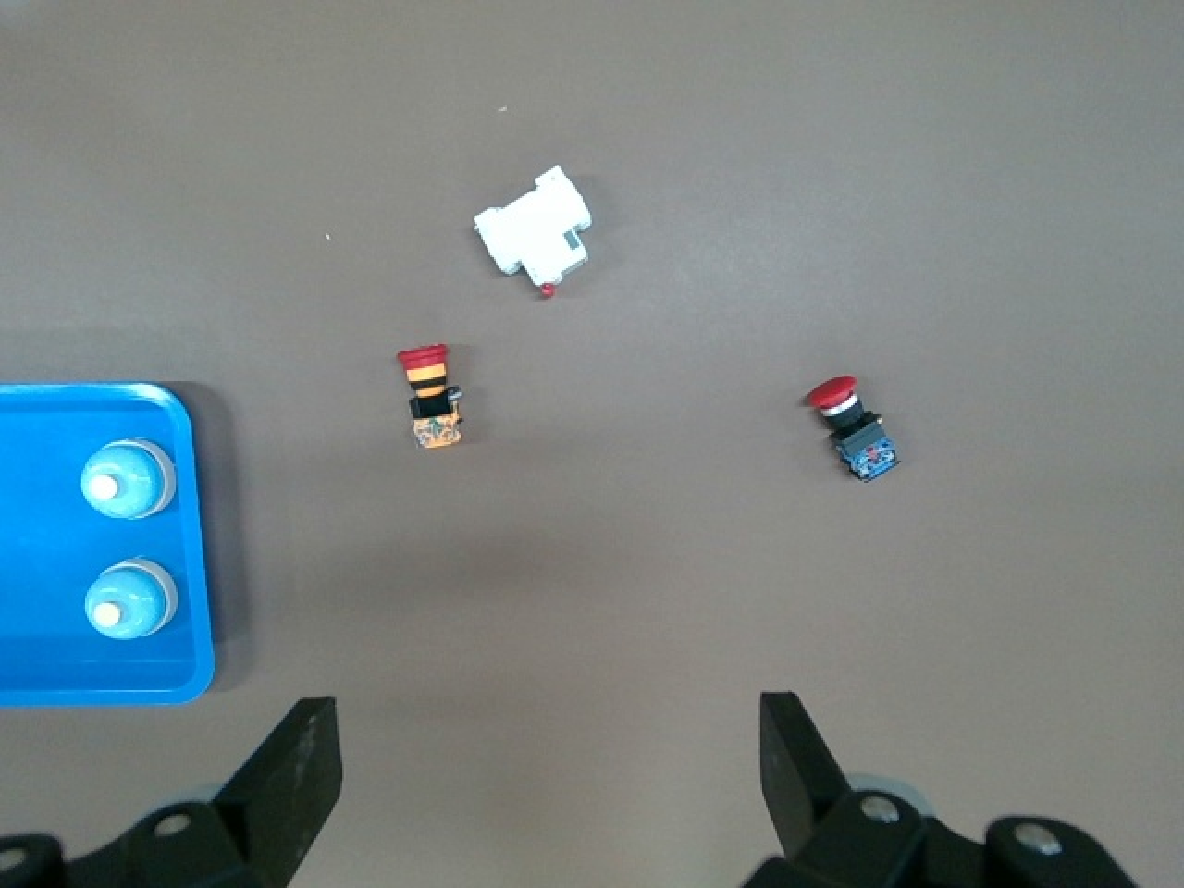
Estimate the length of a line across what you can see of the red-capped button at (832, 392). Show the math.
Physical span ≈ 3.6 cm
Edge pixels: (810, 404), (855, 382)
Span in pixels = √((855 − 810)² + (404 − 382)²) = 50 px
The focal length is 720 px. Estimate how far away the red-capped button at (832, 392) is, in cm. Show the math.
Depth = focal length × physical span / span in pixels = 720 × 3.6 / 50 = 51.8 cm
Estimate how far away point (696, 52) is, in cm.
53.1
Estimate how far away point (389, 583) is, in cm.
59.5
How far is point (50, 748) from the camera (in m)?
0.622
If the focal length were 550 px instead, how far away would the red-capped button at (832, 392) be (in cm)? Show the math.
Depth = focal length × physical span / span in pixels = 550 × 3.6 / 50 = 39.6 cm
